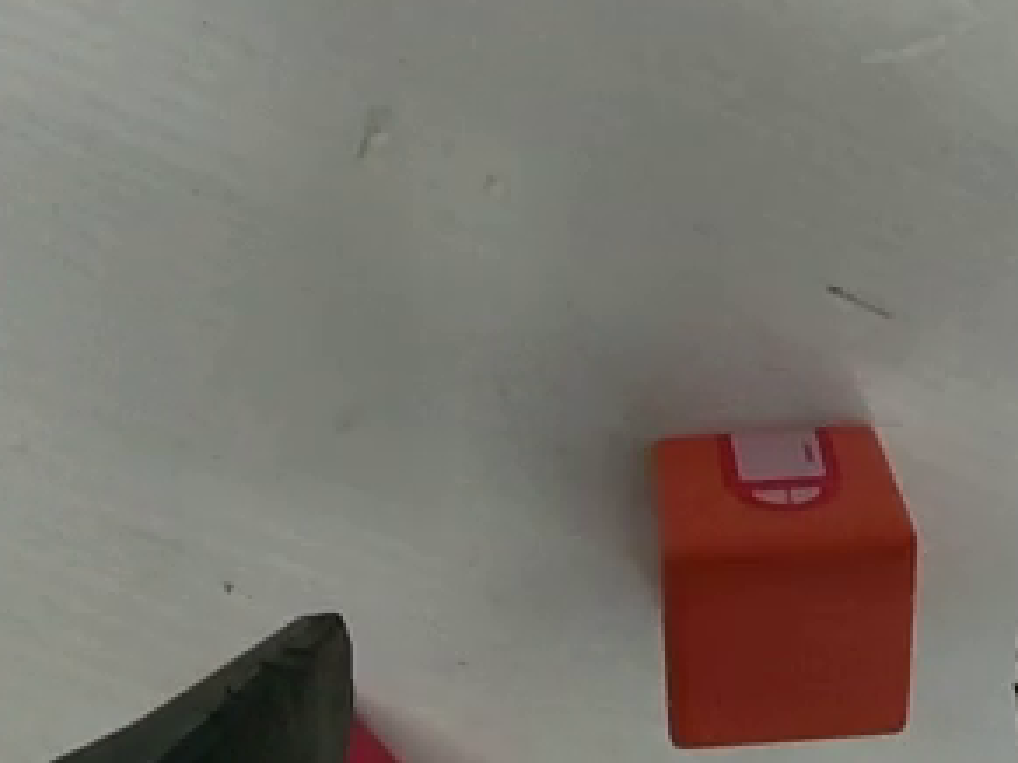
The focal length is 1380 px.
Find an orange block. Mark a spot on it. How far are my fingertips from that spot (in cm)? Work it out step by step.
Where the fingertips would meet: pixel (693, 615), depth ≈ 14.9 cm
Orange block: pixel (792, 551), depth ≈ 15.7 cm
Ahead = object depth − fingertip depth = 15.7 − 14.9 = 0.8 cm
Right of the fingertips ≈ 1.1 cm
Down from the fingertips ≈ -0.6 cm
Straight-line distance = √(ahead² + right² + down²) = √(0.8² + 1.1² + (-0.6)²) = 1.5 cm
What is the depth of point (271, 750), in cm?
11.9
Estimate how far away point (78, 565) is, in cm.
18.3
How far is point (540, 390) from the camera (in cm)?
17.6
